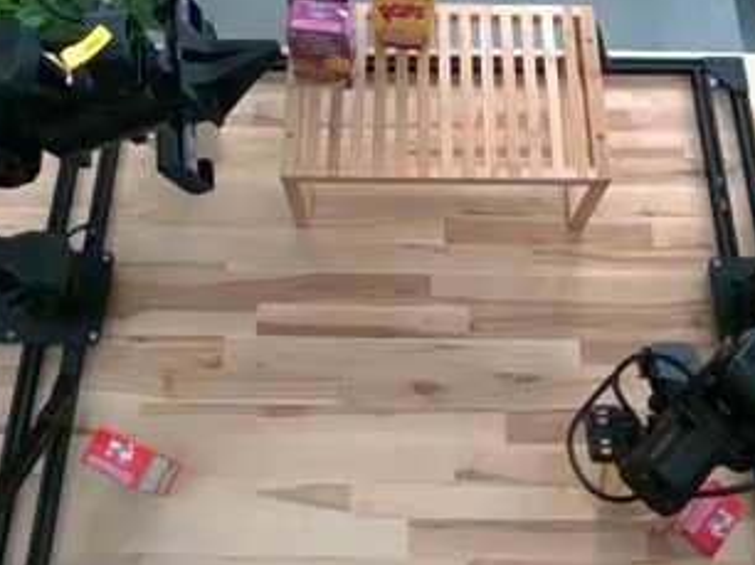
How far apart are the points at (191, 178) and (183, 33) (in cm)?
11.8
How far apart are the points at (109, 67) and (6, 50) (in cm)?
7.1
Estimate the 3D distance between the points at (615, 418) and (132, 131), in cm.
52.4
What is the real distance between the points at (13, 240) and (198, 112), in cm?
42.4
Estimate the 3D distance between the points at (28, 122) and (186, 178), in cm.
13.0
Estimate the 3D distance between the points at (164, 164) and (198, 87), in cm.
7.1
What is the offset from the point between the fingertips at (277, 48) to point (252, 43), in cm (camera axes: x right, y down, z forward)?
-1.9, -0.4, -0.1
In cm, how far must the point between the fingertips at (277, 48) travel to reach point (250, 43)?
2.1
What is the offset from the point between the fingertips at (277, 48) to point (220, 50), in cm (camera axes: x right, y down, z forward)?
-4.4, 0.2, 0.0
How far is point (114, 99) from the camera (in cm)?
59.2
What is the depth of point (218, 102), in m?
0.622
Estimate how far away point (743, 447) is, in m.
0.635
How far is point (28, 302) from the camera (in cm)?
91.9
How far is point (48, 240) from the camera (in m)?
0.920
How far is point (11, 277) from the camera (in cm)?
88.3
